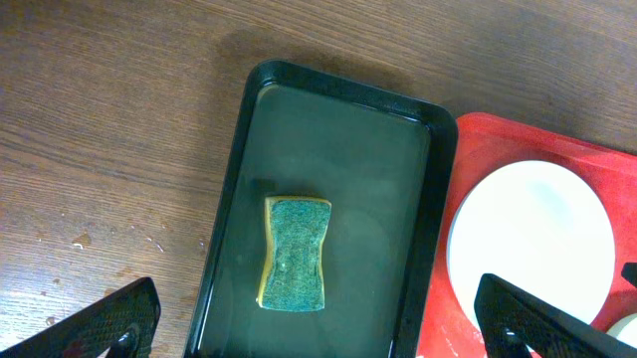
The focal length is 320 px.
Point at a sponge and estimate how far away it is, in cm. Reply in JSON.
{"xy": [297, 214], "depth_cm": 27.0}
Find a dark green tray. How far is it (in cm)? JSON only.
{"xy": [341, 142], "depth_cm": 30.6}
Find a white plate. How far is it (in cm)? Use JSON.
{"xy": [531, 232], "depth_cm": 33.9}
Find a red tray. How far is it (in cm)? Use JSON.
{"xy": [499, 142], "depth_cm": 33.9}
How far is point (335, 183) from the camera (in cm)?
30.4
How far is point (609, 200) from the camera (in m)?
0.362
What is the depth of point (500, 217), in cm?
33.3
